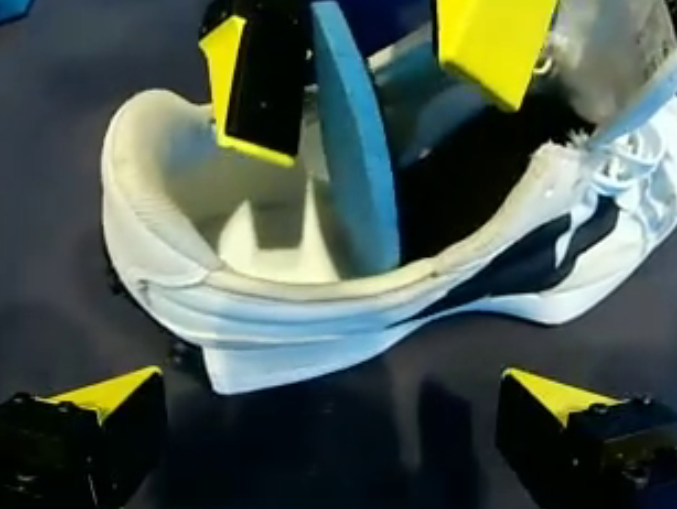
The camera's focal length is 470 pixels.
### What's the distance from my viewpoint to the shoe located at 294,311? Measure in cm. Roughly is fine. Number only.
12

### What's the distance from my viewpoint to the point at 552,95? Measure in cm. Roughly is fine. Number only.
14

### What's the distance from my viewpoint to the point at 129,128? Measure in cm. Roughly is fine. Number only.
10

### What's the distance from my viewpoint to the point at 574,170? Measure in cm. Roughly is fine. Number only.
11

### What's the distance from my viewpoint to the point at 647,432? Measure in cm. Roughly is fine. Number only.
7

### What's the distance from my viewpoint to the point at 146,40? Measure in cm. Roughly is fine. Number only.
27

